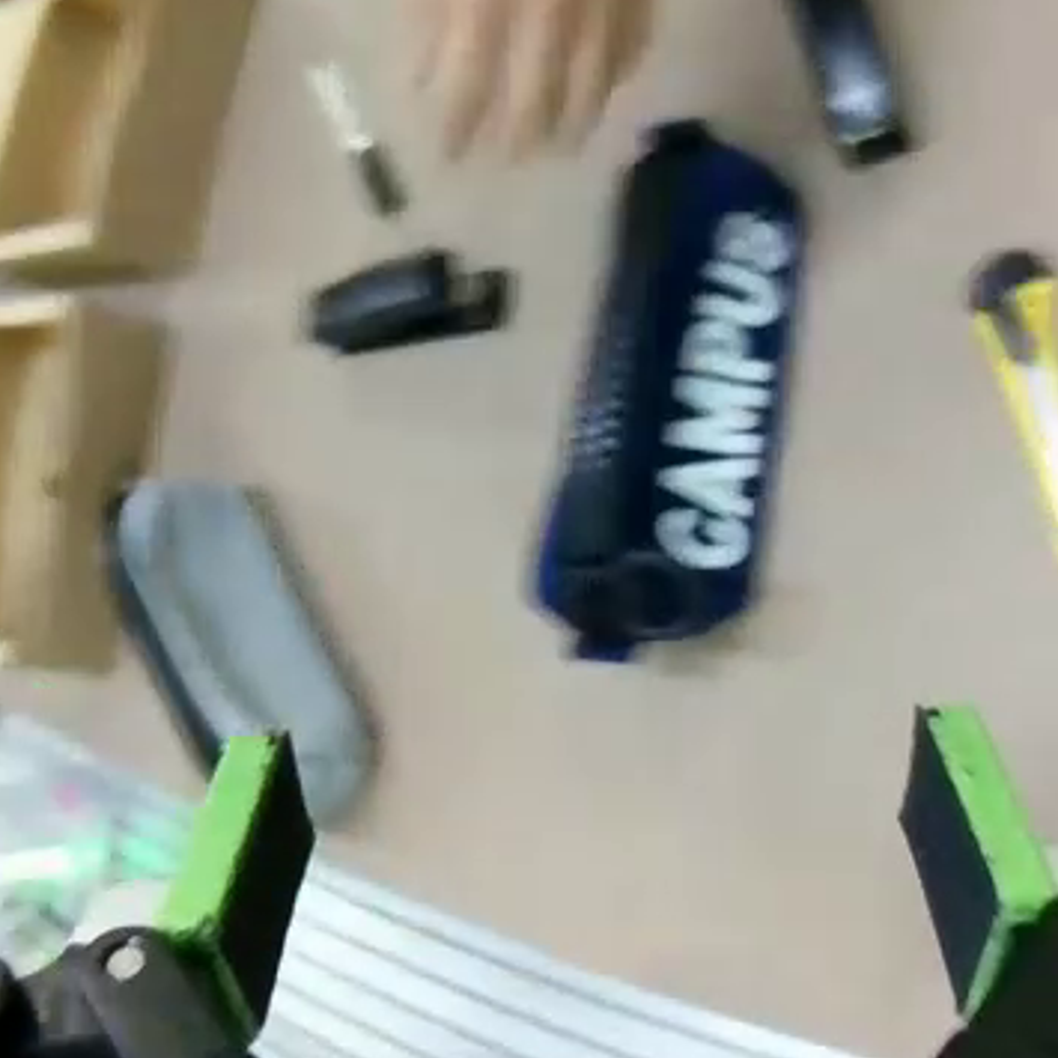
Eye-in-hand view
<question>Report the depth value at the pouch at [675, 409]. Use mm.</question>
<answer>About 429 millimeters</answer>
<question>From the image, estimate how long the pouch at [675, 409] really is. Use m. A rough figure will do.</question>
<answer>About 0.22 meters</answer>
